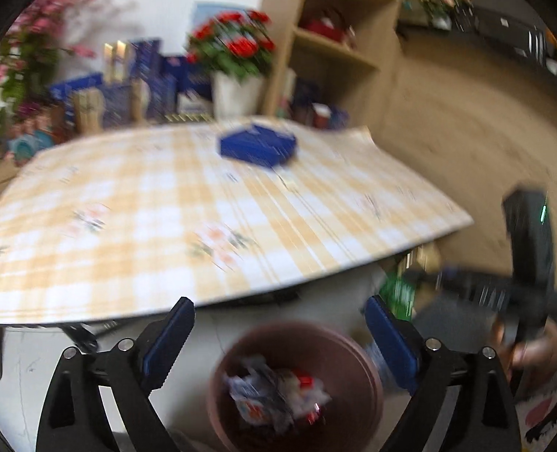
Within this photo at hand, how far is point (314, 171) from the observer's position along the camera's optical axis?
451 millimetres

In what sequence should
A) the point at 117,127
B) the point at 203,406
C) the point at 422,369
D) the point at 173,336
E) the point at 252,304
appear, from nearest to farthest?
1. the point at 422,369
2. the point at 173,336
3. the point at 252,304
4. the point at 203,406
5. the point at 117,127

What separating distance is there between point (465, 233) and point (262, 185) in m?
0.75

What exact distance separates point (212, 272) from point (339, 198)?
258 millimetres

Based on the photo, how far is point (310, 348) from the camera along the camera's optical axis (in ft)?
1.23

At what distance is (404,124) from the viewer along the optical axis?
0.79 metres

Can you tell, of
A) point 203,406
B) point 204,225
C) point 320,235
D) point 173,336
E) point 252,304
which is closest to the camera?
point 173,336

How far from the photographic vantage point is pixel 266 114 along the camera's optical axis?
2.304 ft

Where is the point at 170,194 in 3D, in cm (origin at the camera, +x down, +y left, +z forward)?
(-4.4, 15.1, 29.0)

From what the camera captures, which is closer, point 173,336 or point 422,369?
point 422,369

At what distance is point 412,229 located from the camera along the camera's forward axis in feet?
1.18

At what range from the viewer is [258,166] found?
16.22 inches

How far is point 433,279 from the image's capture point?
16.2 centimetres

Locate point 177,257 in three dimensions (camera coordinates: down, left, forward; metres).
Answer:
(0.031, 0.101, 0.210)

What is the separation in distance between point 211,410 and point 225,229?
0.24 m

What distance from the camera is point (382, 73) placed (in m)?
0.70

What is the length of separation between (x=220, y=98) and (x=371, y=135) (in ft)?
2.15

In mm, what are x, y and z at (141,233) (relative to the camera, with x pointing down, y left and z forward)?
(7, 155, 223)

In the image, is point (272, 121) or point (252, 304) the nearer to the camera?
point (252, 304)

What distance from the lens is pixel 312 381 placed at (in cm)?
38.3

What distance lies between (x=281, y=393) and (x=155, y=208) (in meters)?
0.36

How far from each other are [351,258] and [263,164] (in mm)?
237

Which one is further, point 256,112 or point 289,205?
point 256,112
